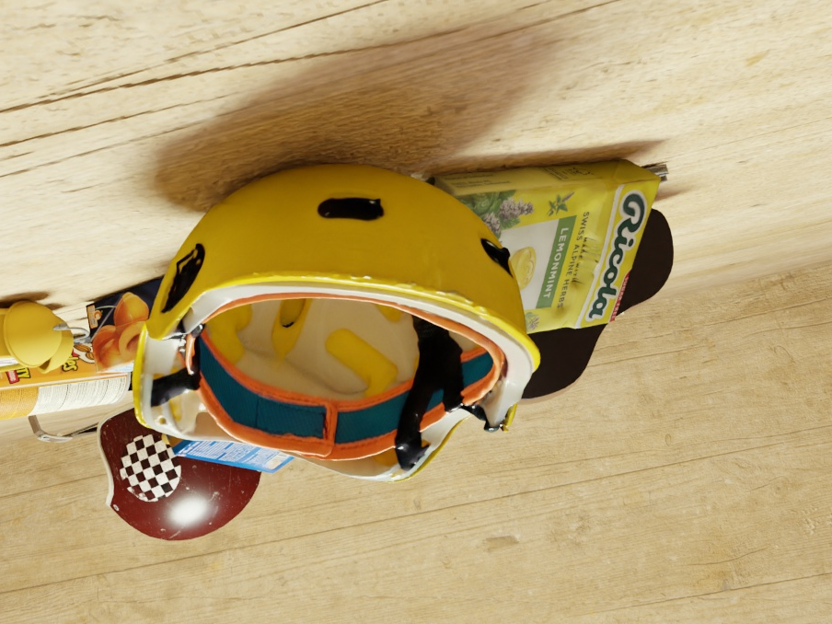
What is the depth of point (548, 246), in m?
0.56
